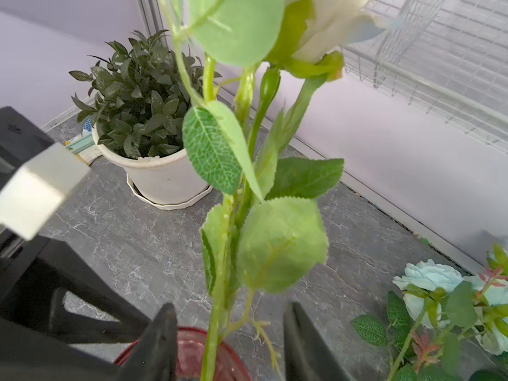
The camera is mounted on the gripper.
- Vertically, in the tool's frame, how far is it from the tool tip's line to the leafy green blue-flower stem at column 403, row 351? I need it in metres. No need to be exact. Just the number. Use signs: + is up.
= -0.23
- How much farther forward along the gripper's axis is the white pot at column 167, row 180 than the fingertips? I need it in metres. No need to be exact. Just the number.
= 0.27
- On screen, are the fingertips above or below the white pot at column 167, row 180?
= below
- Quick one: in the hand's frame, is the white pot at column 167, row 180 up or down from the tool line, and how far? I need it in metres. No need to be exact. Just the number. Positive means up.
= -0.11
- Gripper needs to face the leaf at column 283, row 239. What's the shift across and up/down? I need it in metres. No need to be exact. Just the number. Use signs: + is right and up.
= (+0.02, +0.01)
